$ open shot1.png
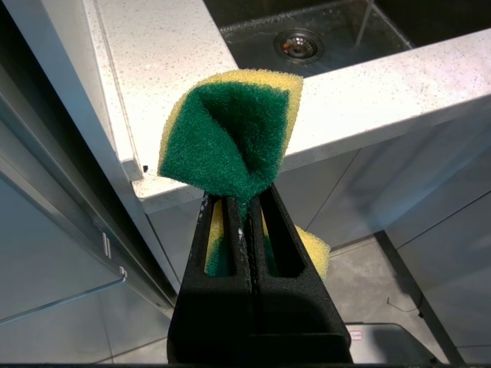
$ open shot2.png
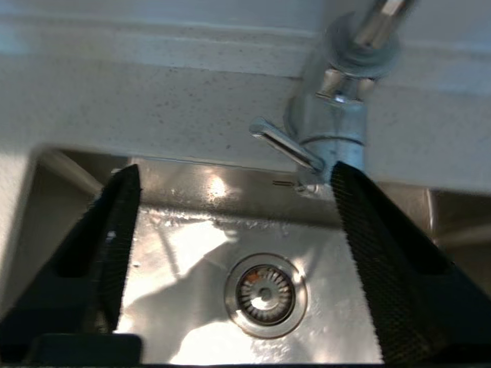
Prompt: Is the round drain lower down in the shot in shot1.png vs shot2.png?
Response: no

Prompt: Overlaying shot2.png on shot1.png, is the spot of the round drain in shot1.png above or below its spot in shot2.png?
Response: above

